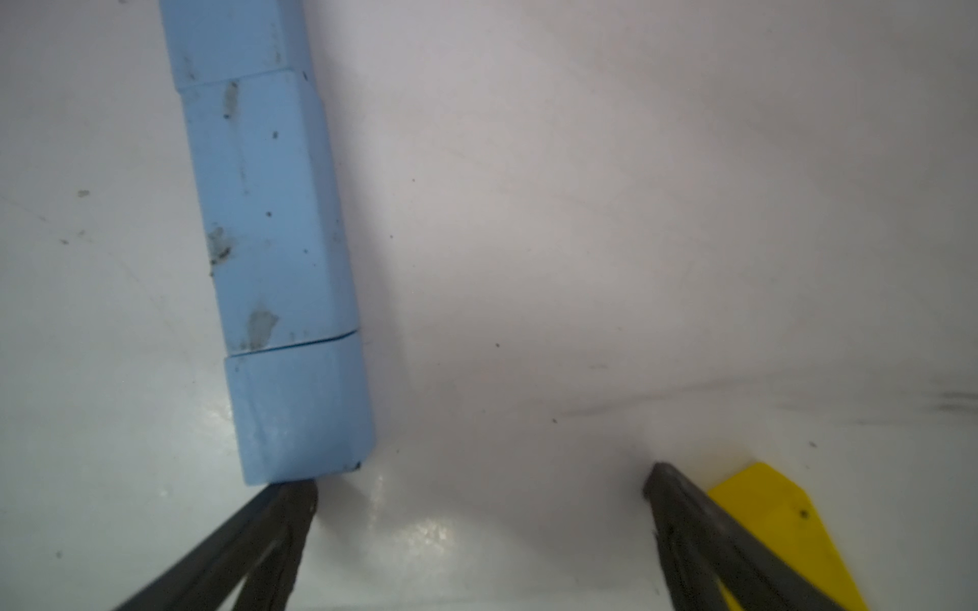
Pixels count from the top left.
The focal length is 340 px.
If the robot was trying to centre the yellow block @ (772, 507), did its aim overshoot to the right?
a) yes b) no
Answer: b)
If x runs from the photo's left edge rightward, is the yellow block @ (772, 507)'s x minus the small light-blue oblong matte block @ (300, 404)'s x positive?
a) yes b) no
Answer: a)
To centre the small light-blue oblong matte block @ (300, 404), which direction would be productive to pan, left or right?
a) right b) left
Answer: b)
